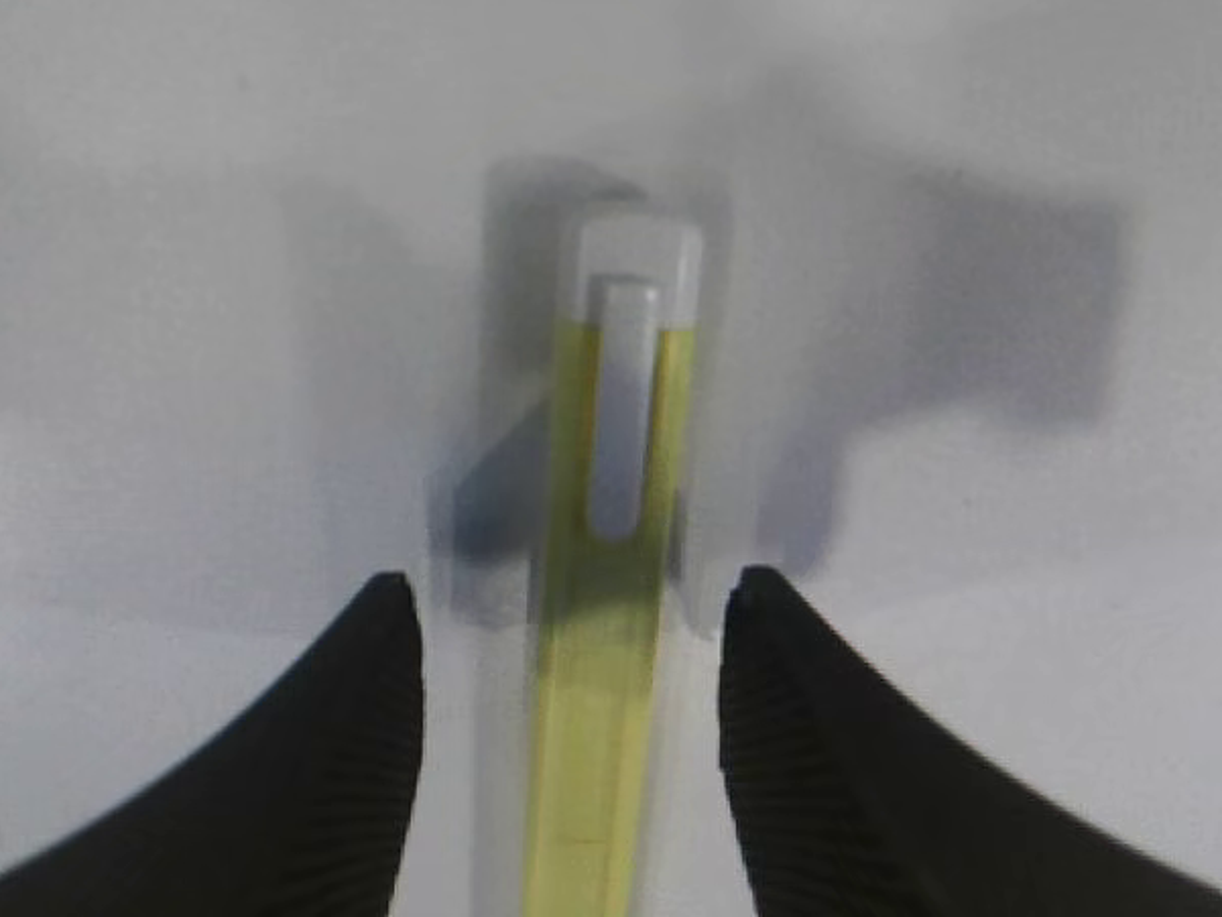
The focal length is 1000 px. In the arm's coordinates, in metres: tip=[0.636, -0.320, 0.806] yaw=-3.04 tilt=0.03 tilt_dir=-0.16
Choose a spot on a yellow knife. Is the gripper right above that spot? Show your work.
Yellow knife: pixel (602, 635)
Going straight down, the gripper lands at: (565, 595)
Offset right in the image ≈ 0.004 m
Offset up in the image ≈ -0.006 m
Image right, in the arm's axes = (cos(yaw), sin(yaw)) = (cos(-3.04), sin(-3.04)) = (-0.995, -0.101)
Image up, in the arm's axes = (-sin(yaw), cos(yaw)) = (0.101, -0.995)
Move = offset right · image right + offset up · image up = 0.004 · (-0.995, -0.101) + (-0.006) · (0.101, -0.995) = (-0.005, 0.006) m
Goal = tip + move = (0.636, -0.320) + (-0.005, 0.006) = (0.631, -0.314) m
Distance to move = √((-0.005)² + 0.006²) = 0.008 m
Lined up (within 0.02 m)? 0.008 < 0.02, so yes
